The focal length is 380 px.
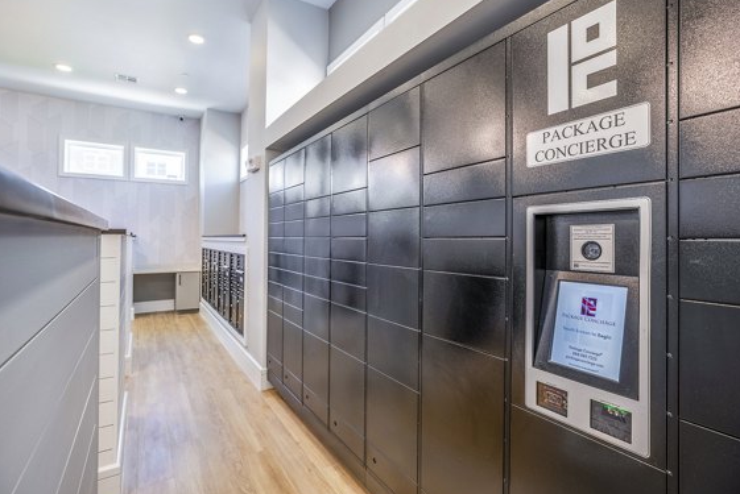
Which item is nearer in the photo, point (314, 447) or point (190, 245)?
point (314, 447)

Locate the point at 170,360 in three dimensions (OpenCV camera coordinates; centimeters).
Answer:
(-219, 125, 411)

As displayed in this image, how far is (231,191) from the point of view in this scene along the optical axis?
6725 millimetres

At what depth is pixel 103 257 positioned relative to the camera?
71.4 inches

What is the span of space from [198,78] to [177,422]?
4.54 m

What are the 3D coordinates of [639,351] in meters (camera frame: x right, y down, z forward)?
(0.68, 0.26, 0.98)

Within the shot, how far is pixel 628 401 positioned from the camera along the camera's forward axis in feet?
3.26

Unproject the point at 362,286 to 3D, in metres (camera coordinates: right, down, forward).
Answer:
(-0.05, 0.22, 2.10)

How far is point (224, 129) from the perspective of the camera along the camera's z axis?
6652 millimetres

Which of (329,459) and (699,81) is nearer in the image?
(699,81)

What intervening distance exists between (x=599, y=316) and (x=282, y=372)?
262 cm

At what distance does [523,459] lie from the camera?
123cm

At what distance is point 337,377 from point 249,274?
187 cm

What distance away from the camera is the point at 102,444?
6.02 ft

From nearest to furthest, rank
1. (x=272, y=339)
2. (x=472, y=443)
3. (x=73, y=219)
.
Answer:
(x=73, y=219)
(x=472, y=443)
(x=272, y=339)

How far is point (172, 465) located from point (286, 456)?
678 mm

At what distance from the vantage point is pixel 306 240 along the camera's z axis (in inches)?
108

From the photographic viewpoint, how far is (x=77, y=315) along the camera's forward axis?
3.36ft

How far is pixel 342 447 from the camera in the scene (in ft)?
7.51

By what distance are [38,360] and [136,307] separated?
6808 millimetres

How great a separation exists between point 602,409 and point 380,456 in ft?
4.04

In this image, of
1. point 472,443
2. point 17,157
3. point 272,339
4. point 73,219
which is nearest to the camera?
point 73,219

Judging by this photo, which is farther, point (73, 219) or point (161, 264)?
point (161, 264)
